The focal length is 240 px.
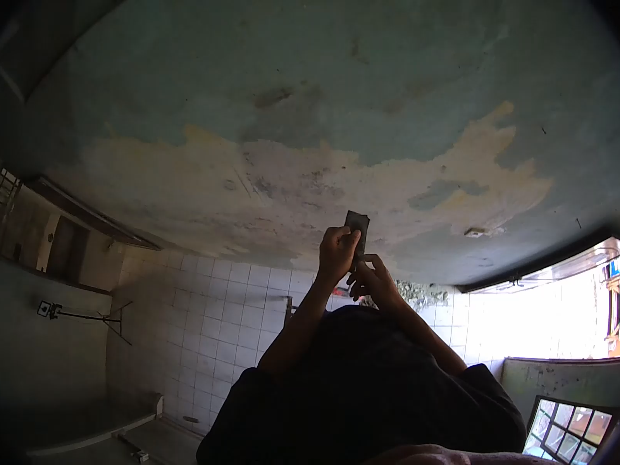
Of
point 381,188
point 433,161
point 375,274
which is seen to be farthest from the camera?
point 381,188

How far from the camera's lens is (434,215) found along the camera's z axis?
2.717 ft

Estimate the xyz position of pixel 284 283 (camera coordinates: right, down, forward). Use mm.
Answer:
(-242, 486, 2252)

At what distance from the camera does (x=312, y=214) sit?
101.8 centimetres

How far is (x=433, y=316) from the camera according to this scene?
2.013 meters

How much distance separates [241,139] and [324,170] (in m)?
0.260

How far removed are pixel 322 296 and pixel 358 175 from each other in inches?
15.16

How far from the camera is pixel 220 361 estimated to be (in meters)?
2.017

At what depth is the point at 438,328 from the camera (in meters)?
1.983

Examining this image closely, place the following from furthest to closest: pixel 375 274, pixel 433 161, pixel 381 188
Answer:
pixel 381 188 > pixel 433 161 > pixel 375 274

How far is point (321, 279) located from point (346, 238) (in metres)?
0.111

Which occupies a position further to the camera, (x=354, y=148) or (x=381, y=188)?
(x=381, y=188)

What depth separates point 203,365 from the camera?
200.9 centimetres

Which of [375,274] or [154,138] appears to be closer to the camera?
[375,274]

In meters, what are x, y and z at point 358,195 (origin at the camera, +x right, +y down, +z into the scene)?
(0.169, -0.130, 0.812)

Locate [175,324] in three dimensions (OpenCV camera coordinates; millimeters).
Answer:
(-1505, 1029, 2218)

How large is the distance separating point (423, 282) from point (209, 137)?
2.196 metres

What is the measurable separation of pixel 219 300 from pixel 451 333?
94.76 inches

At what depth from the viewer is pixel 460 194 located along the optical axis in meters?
0.665

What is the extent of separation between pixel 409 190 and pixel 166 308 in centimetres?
268.7

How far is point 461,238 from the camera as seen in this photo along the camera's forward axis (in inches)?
39.56

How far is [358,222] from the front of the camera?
20.86 inches
